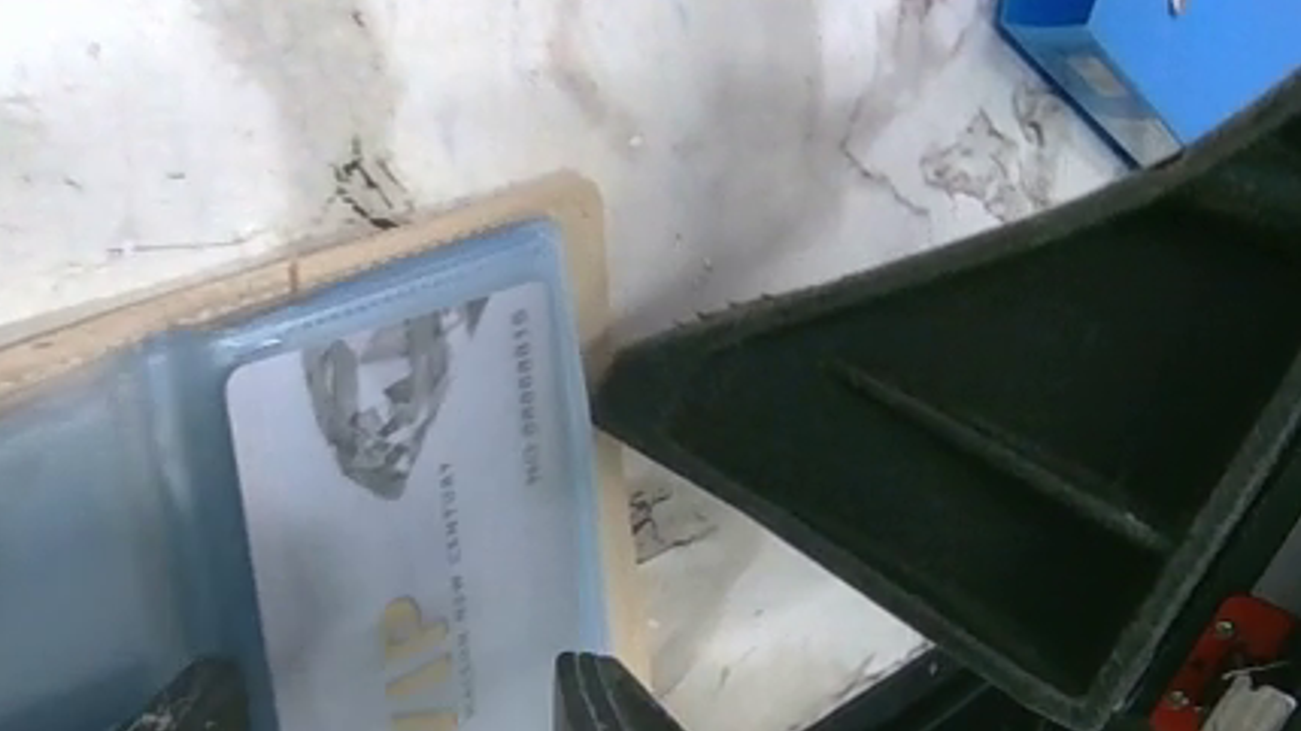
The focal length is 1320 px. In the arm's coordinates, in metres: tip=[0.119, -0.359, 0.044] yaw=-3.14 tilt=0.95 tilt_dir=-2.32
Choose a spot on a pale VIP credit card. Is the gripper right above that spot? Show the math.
Pale VIP credit card: at (416, 529)
Going straight down, the gripper lands at: (300, 641)
Error right in the picture ≈ 0.020 m
Error up in the picture ≈ 0.011 m
Picture right, in the arm's axes = (cos(yaw), sin(yaw)) = (cos(-3.14), sin(-3.14)) = (-1.000, -0.002)
Picture up, in the arm's axes = (-sin(yaw), cos(yaw)) = (0.002, -1.000)
Move = error right × picture right + error up × picture up = 0.020 × (-1.000, -0.002) + 0.011 × (0.002, -1.000) = (-0.020, -0.011) m
Target = tip + move = (0.119, -0.359) + (-0.020, -0.011) = (0.099, -0.370) m
Length of the move = √((-0.020)² + (-0.011)²) = 0.023 m
Lined up (within 0.02 m)? 0.023 ≥ 0.02, so no
